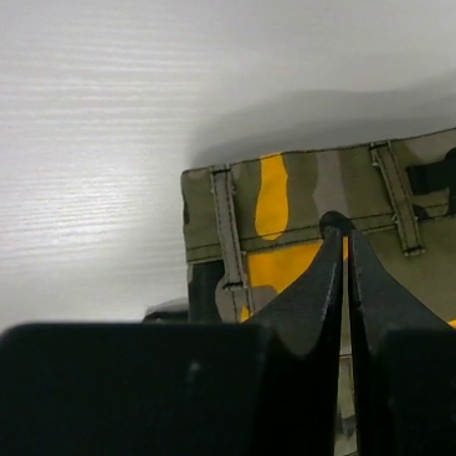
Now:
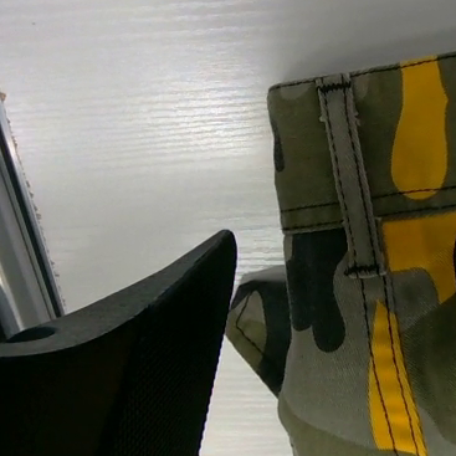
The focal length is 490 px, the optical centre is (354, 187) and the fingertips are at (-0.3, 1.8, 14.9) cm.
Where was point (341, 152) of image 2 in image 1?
[222, 210]
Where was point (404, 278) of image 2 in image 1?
[259, 291]
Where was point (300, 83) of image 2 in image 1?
[200, 169]
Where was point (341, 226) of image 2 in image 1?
[222, 258]
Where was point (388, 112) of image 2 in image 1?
[252, 186]
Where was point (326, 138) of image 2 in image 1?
[213, 202]
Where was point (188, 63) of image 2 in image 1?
[121, 157]
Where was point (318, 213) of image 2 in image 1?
[209, 250]
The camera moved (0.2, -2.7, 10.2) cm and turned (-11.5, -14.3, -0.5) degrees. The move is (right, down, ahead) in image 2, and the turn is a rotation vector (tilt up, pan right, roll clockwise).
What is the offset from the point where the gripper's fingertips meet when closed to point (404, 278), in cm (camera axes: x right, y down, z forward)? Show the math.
In image 1: (259, 291)
Lens distortion: small
Corrected for the turn = (259, 291) rotated by (11.5, 14.3, 0.5) degrees = (383, 190)
Shift in y = 190 - 278 = -88 px
Pixels from centre = 190 - 187 = 3 px
Depth = (focal length * move down - pixels from centre * move ahead) / shift = (490 * (-2.7) - 3 * 10.2) / (-88) = (-1323 - 30.6) / (-88) = -1353.6 / (-88) = 15.4 cm
Right of the camera = (x - centre x) * depth / focal length = (404 - 354) * 15.4 / 490 = 1.6 cm
Down from the camera = (y - centre y) * depth / focal length = (278 - 187) * 15.4 / 490 = 2.9 cm
From the fingertips = (right, down, depth) - fingertips = (1.6, 2.9, 15.4) - (-0.3, 1.8, 14.9) = (1.9, 1.1, 0.5) cm
Between the fingers? yes
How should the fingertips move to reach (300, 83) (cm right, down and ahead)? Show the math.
In image 1: (200, 169)
Lens distortion: small
Corrected for the turn = (200, 169) rotated by (11.5, 14.3, 0.5) degrees = (326, 70)
Shift in x = 326 - 300 = 26 px
Pixels from centre = 326 - 354 = -28 px
Depth = (focal length * move right - pixels from centre * move ahead) / shift = (490 * 0.2 - (-28) * 10.2) / 26 = (98 - (-285.6)) / 26 = 383.6 / 26 = 14.8 cm
Right of the camera = (x - centre x) * depth / focal length = (300 - 354) * 14.8 / 490 = -1.6 cm
Down from the camera = (y - centre y) * depth / focal length = (83 - 187) * 14.8 / 490 = -3.1 cm
From the fingertips = (right, down, depth) - fingertips = (-1.6, -3.1, 14.8) - (-0.3, 1.8, 14.9) = (-1.3, -4.9, -0.1) cm
Between the fingers? no
